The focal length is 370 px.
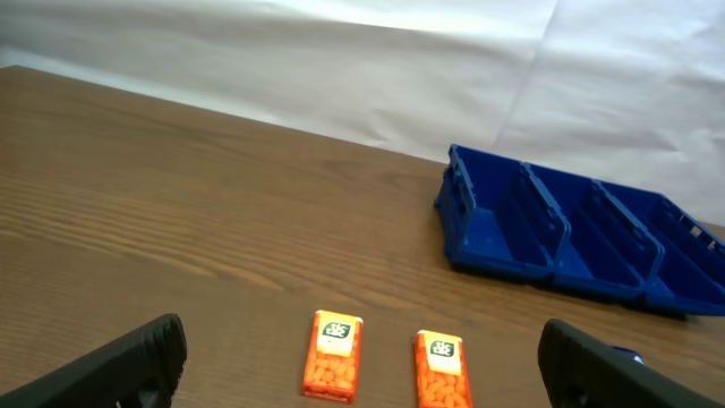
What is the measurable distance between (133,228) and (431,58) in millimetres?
421

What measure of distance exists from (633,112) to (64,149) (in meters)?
0.757

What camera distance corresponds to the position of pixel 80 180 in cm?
37.9

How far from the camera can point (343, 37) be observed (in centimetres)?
50.4

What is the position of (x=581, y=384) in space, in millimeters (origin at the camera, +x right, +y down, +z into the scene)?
(45, 36, 73)

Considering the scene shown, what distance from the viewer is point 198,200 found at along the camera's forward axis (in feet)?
1.295

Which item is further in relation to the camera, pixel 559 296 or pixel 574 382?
pixel 559 296

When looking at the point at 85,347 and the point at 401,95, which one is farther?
the point at 401,95

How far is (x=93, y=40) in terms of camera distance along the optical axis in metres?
0.537

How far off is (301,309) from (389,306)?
78 mm

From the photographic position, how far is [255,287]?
31.4 centimetres

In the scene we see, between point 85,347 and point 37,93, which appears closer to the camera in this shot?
point 85,347

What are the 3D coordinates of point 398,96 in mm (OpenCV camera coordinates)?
(65, -160, 542)

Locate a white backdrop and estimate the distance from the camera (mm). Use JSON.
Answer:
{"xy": [339, 68], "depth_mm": 527}

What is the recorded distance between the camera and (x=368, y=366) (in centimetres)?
27.4

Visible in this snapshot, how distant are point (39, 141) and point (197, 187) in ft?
0.642

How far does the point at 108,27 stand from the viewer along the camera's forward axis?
1.720 ft

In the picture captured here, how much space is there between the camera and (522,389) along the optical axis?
28.5 centimetres
